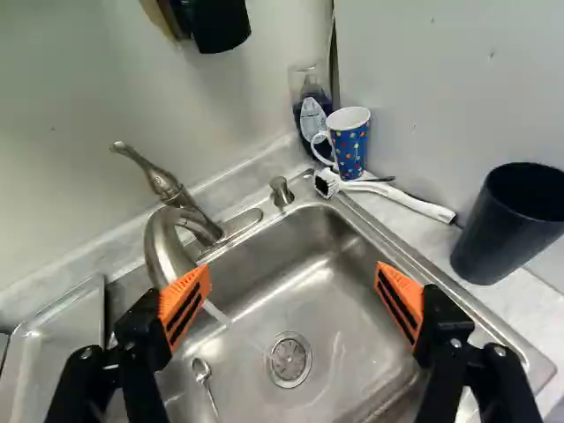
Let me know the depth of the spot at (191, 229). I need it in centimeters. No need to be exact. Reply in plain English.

In this image, the depth of the spot at (191, 229) is roughly 41 cm.

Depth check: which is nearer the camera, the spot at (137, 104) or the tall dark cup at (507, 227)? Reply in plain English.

Between the spot at (137, 104) and the tall dark cup at (507, 227), the one closer to the camera is the tall dark cup at (507, 227).

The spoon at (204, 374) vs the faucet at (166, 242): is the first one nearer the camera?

no

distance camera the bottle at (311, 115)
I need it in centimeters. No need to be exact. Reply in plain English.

The bottle at (311, 115) appears at a camera distance of 47 cm.

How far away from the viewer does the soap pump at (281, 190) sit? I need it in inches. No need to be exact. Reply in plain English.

The estimated depth of the soap pump at (281, 190) from the camera is 20 in.

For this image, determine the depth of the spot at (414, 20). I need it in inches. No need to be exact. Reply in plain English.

The z-distance from the camera to the spot at (414, 20) is 11 in.

